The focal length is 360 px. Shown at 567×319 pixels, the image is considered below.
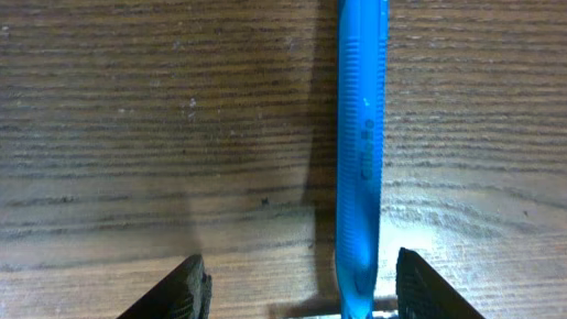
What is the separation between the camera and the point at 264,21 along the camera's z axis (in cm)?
9.0

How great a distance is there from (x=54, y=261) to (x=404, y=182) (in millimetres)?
106

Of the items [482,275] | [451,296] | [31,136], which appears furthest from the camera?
[482,275]

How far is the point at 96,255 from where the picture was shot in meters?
0.106

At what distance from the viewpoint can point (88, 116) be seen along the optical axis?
0.094m

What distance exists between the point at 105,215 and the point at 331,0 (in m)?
0.086

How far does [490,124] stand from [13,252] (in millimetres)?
143

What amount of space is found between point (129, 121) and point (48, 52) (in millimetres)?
25

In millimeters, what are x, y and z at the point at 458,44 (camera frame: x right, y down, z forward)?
(48, -32, 96)

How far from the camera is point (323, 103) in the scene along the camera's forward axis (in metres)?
0.098

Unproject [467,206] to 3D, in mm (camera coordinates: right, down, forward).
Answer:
(57, 15, 111)

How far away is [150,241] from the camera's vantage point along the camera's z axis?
0.106m

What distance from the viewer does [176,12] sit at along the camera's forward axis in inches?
3.48

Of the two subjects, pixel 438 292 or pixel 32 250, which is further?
pixel 32 250

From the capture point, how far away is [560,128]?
0.106 meters

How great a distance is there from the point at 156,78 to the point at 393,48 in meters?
0.063

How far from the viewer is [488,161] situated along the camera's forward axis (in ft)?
0.351

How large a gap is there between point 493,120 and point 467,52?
22 mm

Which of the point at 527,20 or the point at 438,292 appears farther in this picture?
the point at 527,20

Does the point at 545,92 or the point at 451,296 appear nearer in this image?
the point at 451,296

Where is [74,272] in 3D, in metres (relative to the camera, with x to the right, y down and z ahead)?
(-0.062, 0.033, 0.107)

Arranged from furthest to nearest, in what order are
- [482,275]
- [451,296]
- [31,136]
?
[482,275], [31,136], [451,296]

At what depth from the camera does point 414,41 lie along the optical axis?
95mm
